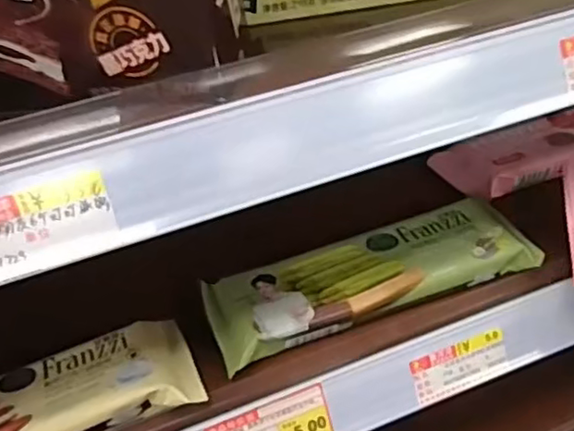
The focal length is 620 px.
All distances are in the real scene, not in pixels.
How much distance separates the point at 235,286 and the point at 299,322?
0.06m

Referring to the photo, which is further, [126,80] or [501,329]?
[501,329]

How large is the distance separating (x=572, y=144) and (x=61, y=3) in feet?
1.27

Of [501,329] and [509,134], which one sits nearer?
[501,329]

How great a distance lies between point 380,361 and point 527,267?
112 mm

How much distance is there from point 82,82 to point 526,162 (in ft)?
1.10

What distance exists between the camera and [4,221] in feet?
0.77

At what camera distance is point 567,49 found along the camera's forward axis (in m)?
0.29

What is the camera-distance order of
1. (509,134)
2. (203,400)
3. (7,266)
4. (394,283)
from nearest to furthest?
(7,266)
(203,400)
(394,283)
(509,134)

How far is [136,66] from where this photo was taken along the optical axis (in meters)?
0.25

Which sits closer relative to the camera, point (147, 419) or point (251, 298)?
point (147, 419)

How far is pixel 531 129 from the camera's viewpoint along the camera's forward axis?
0.49 m

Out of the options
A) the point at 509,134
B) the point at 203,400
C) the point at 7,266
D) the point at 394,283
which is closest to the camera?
the point at 7,266

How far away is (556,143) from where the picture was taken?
1.562ft

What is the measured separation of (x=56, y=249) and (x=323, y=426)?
0.634 feet

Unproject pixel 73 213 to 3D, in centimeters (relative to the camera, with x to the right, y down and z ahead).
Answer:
(-8.2, -0.1, 24.0)

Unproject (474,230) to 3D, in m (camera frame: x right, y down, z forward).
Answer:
(0.121, 0.010, 0.402)

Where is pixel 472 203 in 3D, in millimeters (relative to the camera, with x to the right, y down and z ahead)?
(128, -9, 428)

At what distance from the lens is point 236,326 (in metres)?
0.37

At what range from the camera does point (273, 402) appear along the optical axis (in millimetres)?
347

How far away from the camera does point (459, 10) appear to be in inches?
13.26

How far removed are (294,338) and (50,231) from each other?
0.568 ft

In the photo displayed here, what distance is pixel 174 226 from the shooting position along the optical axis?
0.25 m
